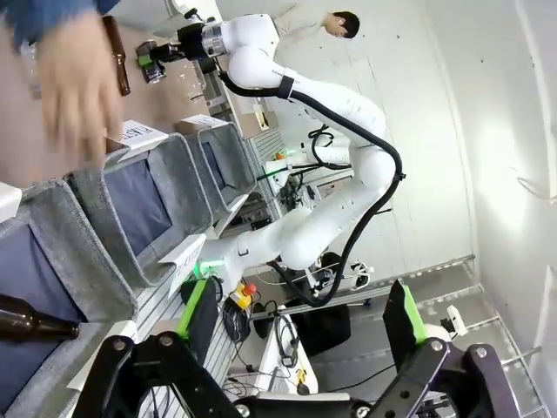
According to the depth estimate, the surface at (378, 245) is 384 cm from the camera.
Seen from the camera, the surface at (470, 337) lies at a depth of 272 cm.
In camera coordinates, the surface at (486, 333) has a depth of 267 cm.
